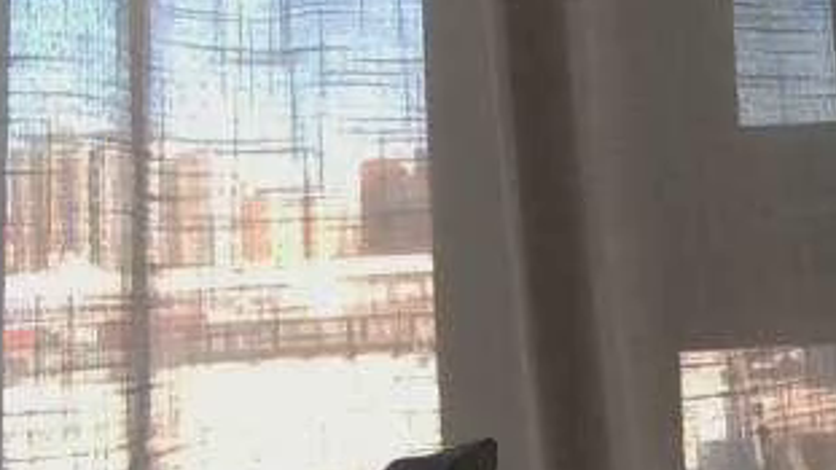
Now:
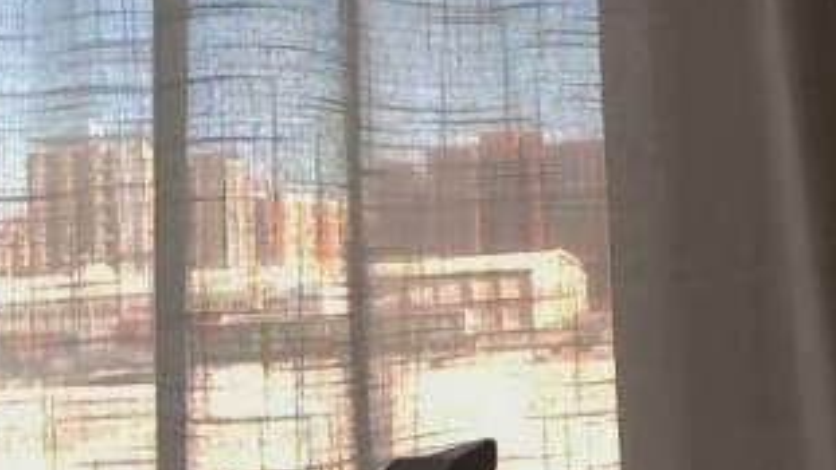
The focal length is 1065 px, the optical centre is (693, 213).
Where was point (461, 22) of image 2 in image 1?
[253, 64]
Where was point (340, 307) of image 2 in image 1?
[119, 316]
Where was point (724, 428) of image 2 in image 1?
[465, 421]
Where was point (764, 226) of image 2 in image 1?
[501, 245]
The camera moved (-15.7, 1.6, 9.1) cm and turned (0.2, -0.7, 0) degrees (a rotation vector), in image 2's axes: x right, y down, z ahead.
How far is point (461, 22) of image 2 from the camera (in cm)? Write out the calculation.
Match in image 1: (253, 64)
Lens distortion: small
Without the rotation = (253, 64) rotated by (-0.2, 0.7, 0) degrees = (268, 69)
Parallax in x = 268 − 461 = -193 px
Pixels from centre = 268 − 693 = -425 px
Depth = (focal length × move right − pixels from centre × move ahead) ÷ parallax = (1065 × (-15.7) − (-425) × 9.1) ÷ (-193) = (-16720.5 − (-3867.5)) ÷ (-193) = -12853 ÷ (-193) = 66.6 cm
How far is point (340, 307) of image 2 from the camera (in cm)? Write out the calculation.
Match in image 1: (119, 316)
Lens distortion: small
Without the rotation = (119, 316) rotated by (-0.2, 0.7, 0) degrees = (135, 319)
Parallax in x = 135 − 340 = -205 px
Pixels from centre = 135 − 693 = -558 px
Depth = (focal length × move right − pixels from centre × move ahead) ÷ parallax = (1065 × (-15.7) − (-558) × 9.1) ÷ (-205) = (-16720.5 − (-5077.8)) ÷ (-205) = -11642.7 ÷ (-205) = 56.8 cm
